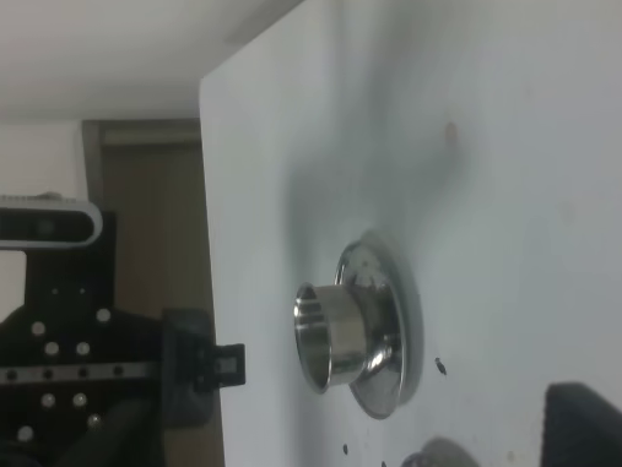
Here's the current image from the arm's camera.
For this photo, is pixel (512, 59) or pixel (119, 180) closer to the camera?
pixel (512, 59)

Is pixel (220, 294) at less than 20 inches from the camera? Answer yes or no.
no

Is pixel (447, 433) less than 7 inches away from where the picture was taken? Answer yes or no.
no

